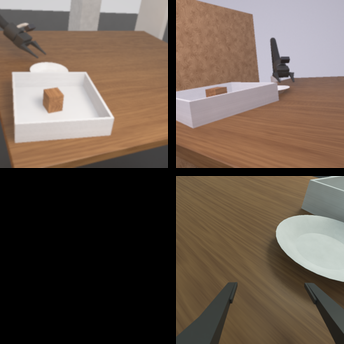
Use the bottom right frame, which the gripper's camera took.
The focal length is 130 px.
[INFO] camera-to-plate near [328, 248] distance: 8.6 inches.
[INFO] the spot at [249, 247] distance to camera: 8.2 inches.
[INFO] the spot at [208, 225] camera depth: 9.5 inches.
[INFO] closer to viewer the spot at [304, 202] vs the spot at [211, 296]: The spot at [211, 296].
